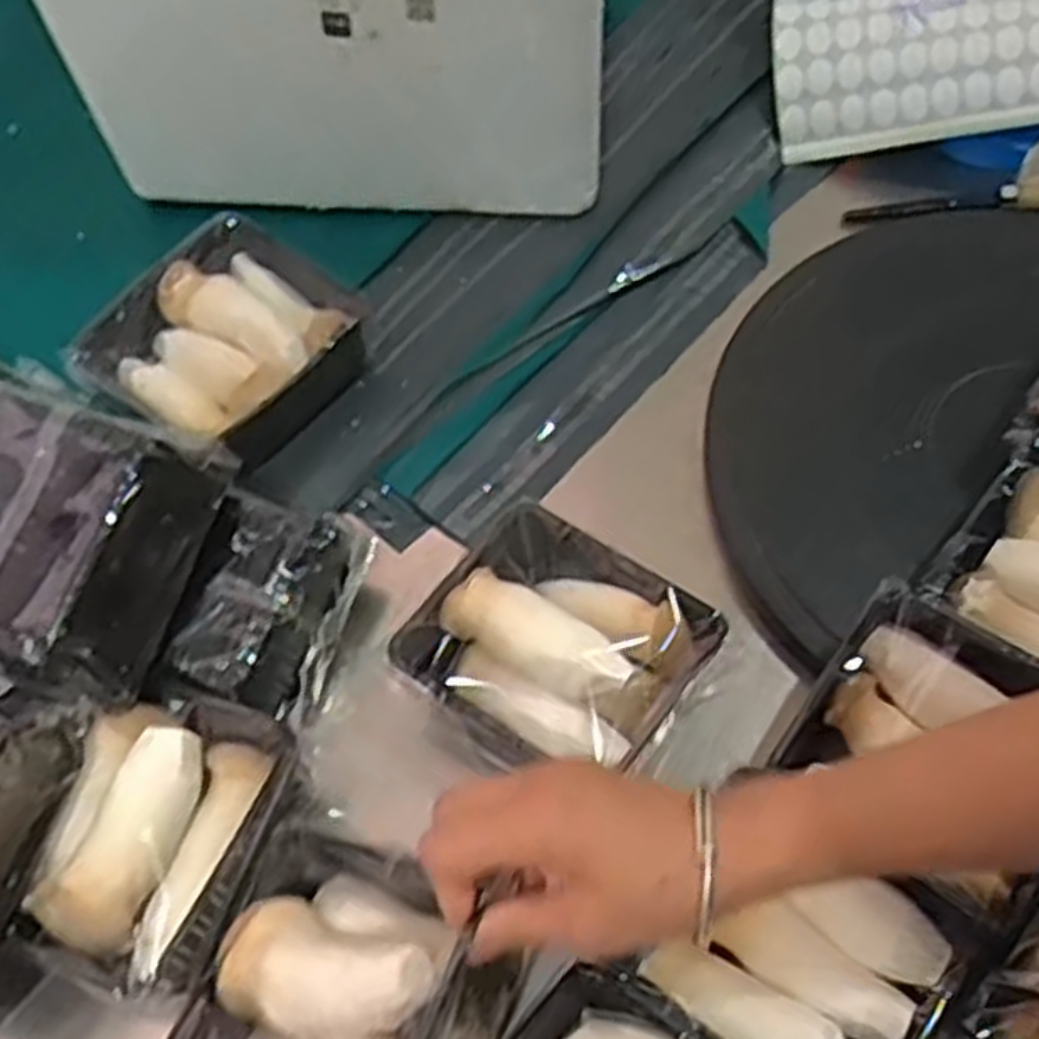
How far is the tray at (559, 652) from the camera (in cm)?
56.7
